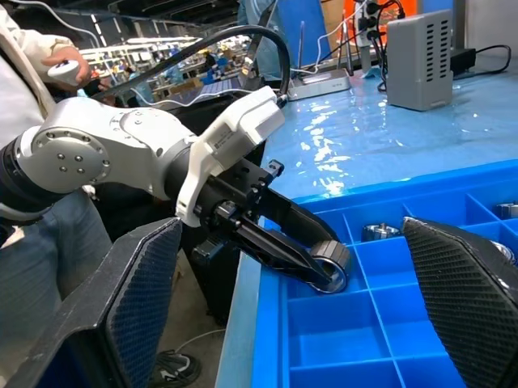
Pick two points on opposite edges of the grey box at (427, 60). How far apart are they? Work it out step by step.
True size ≈ 11.7 cm
Endpoints: (388, 60), (450, 60)
Apparent size = 450 - 388 = 62 px
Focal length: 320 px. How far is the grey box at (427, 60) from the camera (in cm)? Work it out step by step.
Depth = focal length · true size / apparent size = 320 · 11.7 / 62 = 60.4 cm
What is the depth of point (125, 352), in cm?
6.2
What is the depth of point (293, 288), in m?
0.220
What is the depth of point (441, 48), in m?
0.596
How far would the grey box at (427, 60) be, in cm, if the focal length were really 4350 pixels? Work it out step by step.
Depth = focal length · true size / apparent size = 4350 · 11.7 / 62 = 820.9 cm
